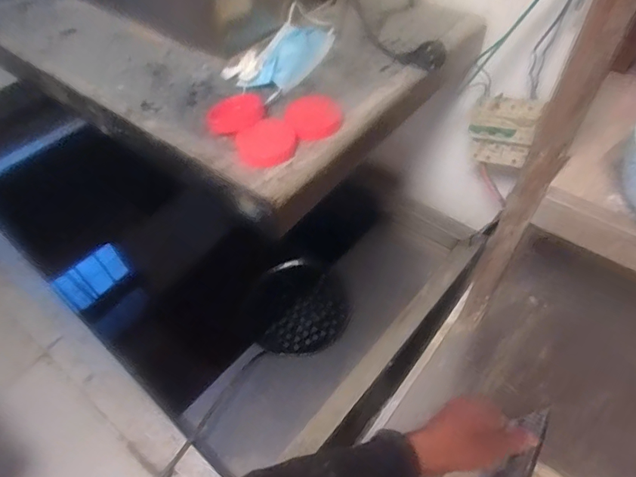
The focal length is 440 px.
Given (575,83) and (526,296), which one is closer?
(575,83)

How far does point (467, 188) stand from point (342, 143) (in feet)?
1.93

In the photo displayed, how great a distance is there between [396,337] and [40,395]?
1.45m

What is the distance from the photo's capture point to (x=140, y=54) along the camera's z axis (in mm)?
708

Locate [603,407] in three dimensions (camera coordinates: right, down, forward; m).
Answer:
(0.421, 0.250, 0.649)

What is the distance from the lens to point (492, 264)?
60.0 cm

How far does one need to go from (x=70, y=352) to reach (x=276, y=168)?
1552 millimetres

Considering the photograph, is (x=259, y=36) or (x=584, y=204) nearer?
(x=584, y=204)

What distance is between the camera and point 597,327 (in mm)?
712

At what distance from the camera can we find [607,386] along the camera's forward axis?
665mm

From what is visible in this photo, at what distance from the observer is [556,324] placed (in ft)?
2.40

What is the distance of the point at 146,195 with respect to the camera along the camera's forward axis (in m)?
1.75

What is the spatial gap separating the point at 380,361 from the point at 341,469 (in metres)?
0.38

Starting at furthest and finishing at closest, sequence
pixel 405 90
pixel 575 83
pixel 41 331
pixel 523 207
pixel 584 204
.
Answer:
pixel 41 331 → pixel 405 90 → pixel 523 207 → pixel 584 204 → pixel 575 83

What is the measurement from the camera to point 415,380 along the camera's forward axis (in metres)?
0.69

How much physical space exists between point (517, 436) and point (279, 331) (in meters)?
0.48

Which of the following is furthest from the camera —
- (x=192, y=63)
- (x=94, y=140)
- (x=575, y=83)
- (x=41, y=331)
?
(x=41, y=331)

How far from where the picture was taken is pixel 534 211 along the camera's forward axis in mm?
500

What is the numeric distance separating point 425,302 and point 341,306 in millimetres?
169

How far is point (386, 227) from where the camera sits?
99.0cm

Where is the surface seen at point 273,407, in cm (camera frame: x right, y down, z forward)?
(-7.6, 28.7, 74.6)

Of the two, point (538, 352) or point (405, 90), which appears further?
point (538, 352)

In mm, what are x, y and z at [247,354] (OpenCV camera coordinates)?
(-132, 217, 822)
